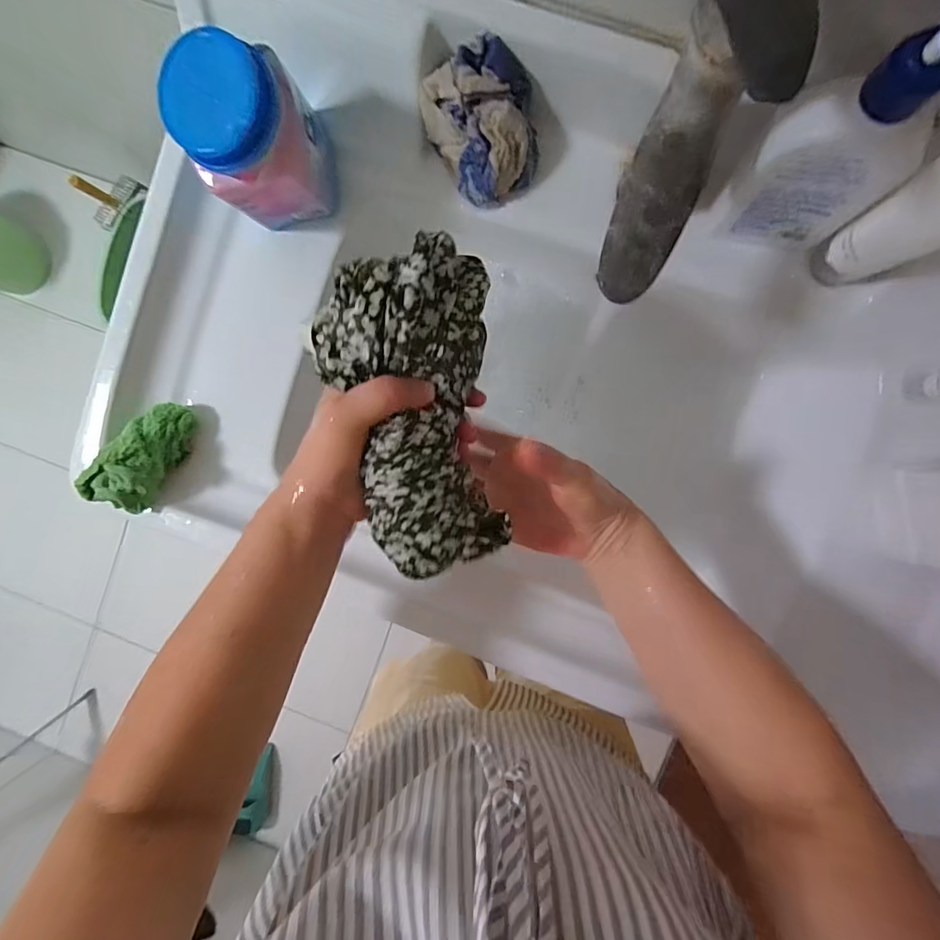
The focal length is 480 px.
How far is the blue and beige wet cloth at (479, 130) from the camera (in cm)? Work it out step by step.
Edge pixels: (484, 32), (484, 208)
Physical size ≈ 13.9 cm
Apparent size = 208 - 32 = 176 px
Distance = focal length · physical size / apparent size = 480 · 13.9 / 176 = 37.9 cm
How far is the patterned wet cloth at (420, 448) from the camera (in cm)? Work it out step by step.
Edge pixels: (376, 258), (477, 560)
Physical size ≈ 19.3 cm
Apparent size = √((477 - 376)² + (560 - 258)²) = 318 px
Distance = focal length · physical size / apparent size = 480 · 19.3 / 318 = 29.1 cm
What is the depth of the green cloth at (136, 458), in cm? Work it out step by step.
Edge pixels: (190, 406), (106, 503)
Physical size ≈ 11.3 cm
Apparent size = √((190 - 106)² + (503 - 406)²) = 128 px
Distance = focal length · physical size / apparent size = 480 · 11.3 / 128 = 42.4 cm
